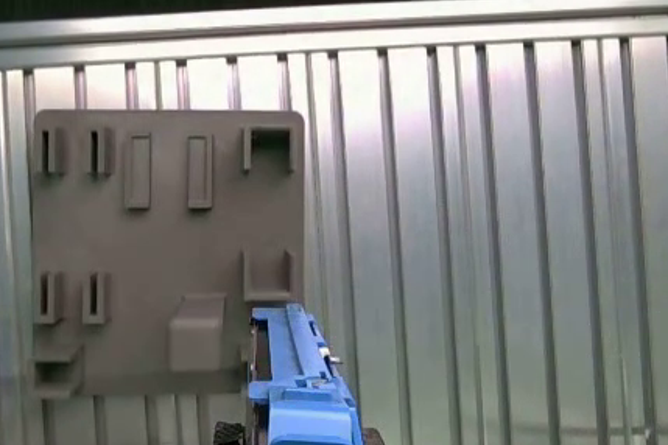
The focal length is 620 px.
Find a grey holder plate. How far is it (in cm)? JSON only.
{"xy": [170, 248], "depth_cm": 46.7}
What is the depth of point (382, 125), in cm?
48.7
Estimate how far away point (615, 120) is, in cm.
49.5
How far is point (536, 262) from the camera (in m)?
0.492
